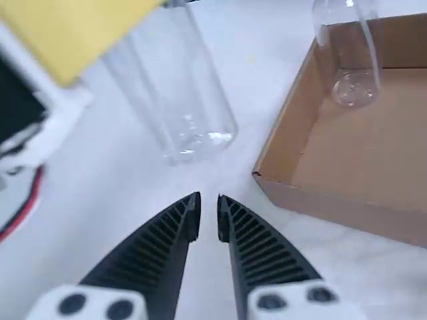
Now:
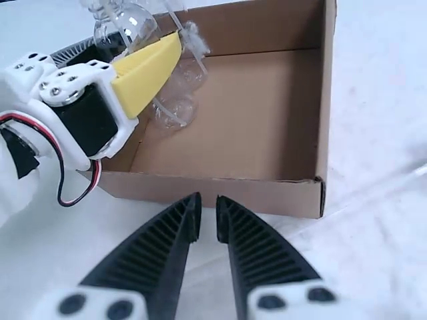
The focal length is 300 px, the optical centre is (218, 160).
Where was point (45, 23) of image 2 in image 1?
[200, 26]
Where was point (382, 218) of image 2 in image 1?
out of view
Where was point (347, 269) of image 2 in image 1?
out of view
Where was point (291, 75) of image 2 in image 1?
out of view
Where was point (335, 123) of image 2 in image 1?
out of view
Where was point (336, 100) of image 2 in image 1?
out of view
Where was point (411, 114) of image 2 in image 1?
out of view
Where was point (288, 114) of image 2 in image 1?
out of view
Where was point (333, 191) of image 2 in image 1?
out of view
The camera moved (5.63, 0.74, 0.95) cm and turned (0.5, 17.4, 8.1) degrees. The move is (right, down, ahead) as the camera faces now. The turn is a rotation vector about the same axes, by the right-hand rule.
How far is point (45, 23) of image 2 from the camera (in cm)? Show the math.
Match in image 1: (200, 26)
Lens distortion: small
Without the rotation = (200, 26) rotated by (-0.5, -17.4, -8.1) degrees = (84, 30)
Disparity in x = 84 - 45 = 39 px
Pixels from centre = 84 - 218 = -134 px
Depth = (focal length * move right - pixels from centre * move ahead) / disparity = (300 * 5.63 - (-134) * 0.95) / 39 = (1689 - (-127.3)) / 39 = 1816.3 / 39 = 46.6 cm
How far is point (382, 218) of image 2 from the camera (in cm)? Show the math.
Match in image 1: out of view, so can't triangulate
Estimated depth ≈ 20.3 cm
